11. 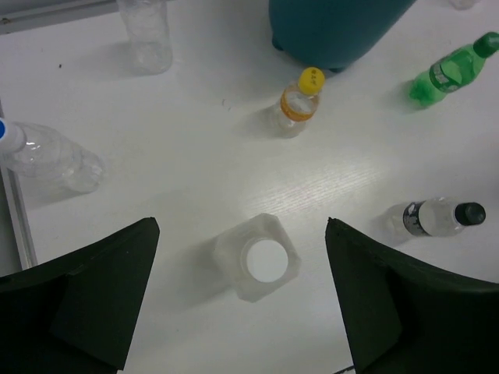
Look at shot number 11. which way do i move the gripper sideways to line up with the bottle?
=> Left
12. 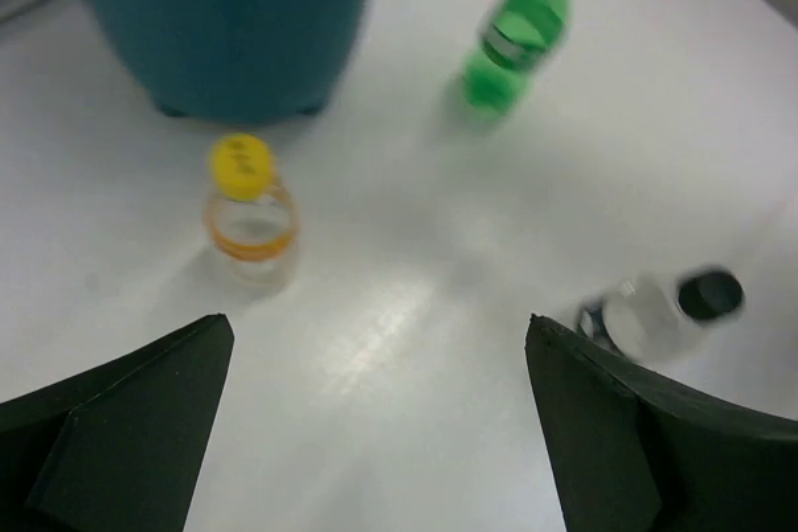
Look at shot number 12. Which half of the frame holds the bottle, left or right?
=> Right
